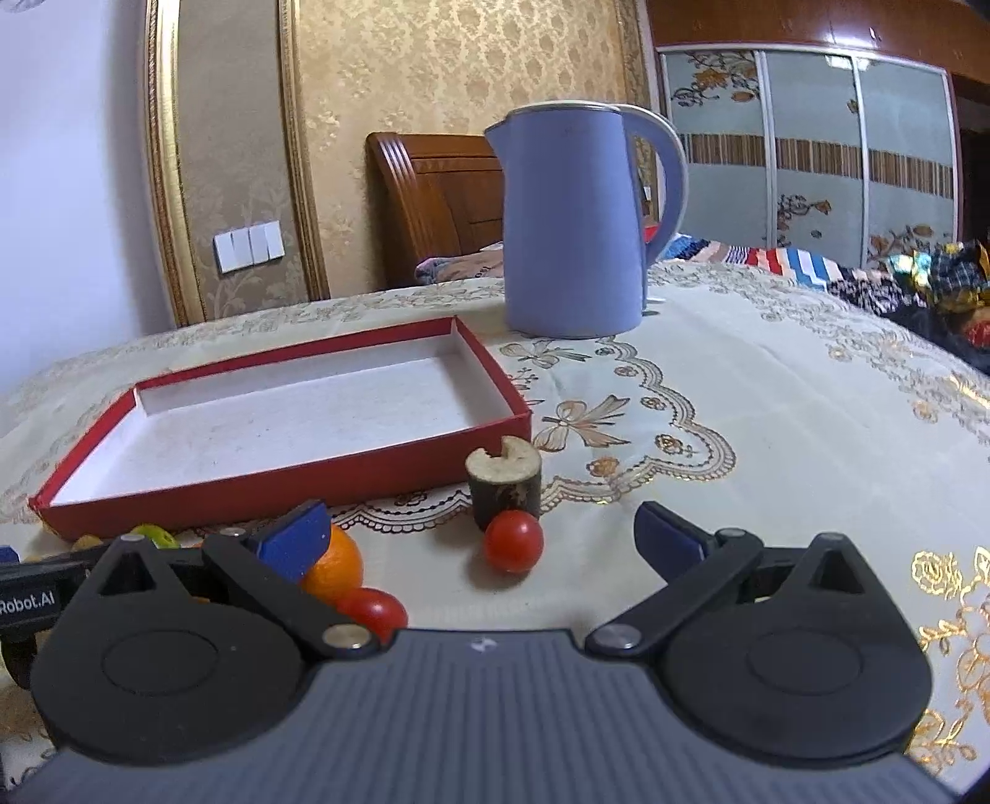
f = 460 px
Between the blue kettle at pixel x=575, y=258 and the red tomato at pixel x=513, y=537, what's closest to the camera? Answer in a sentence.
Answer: In this photo, of the blue kettle at pixel x=575, y=258 and the red tomato at pixel x=513, y=537, the one closer to the camera is the red tomato.
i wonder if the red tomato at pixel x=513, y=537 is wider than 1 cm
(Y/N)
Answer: Y.
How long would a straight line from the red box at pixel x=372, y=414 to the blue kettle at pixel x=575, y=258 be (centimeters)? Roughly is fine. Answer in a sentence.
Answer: From the red box at pixel x=372, y=414 to the blue kettle at pixel x=575, y=258 it is 24 cm.
